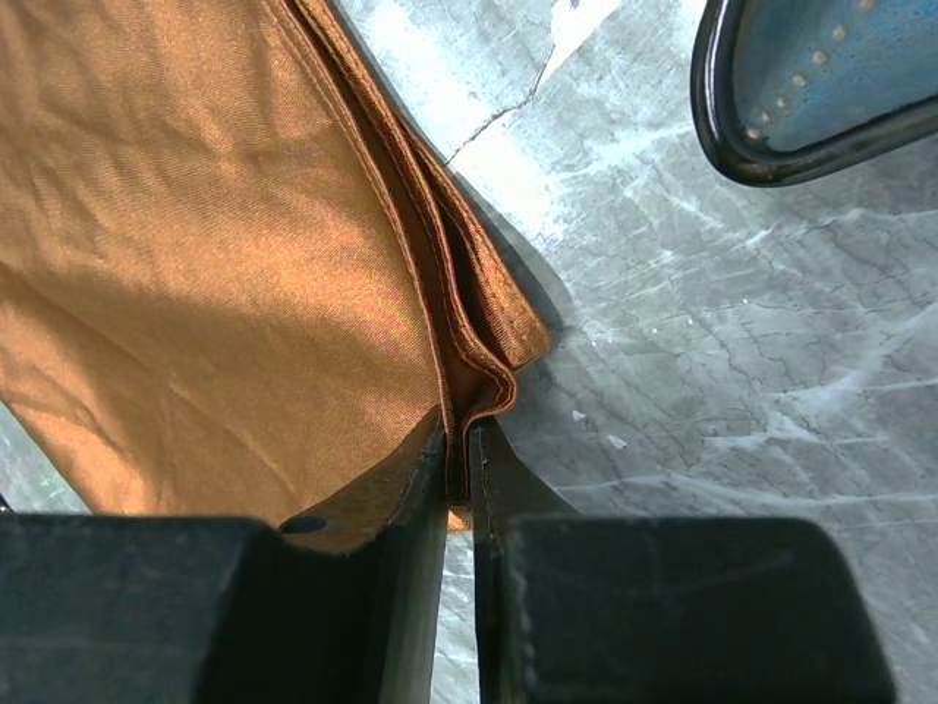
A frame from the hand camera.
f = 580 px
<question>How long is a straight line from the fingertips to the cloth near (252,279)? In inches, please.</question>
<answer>roughly 3.2 inches</answer>
